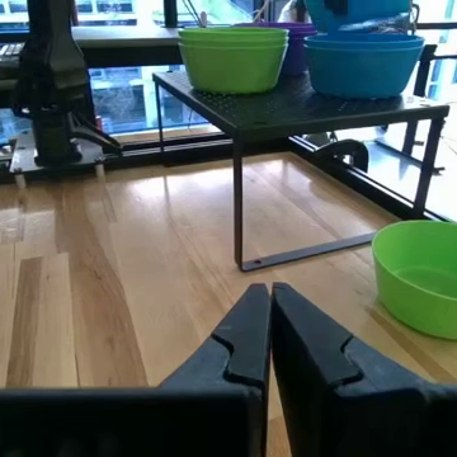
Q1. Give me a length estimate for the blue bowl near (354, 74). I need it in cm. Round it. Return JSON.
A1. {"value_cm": 10}

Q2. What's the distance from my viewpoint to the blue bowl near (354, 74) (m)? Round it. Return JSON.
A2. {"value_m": 0.40}

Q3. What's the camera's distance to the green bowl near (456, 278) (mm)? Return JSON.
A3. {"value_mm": 368}

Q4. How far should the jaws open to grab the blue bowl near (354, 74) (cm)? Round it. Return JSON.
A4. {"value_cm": 5}

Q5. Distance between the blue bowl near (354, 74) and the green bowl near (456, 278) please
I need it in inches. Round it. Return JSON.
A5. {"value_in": 8}

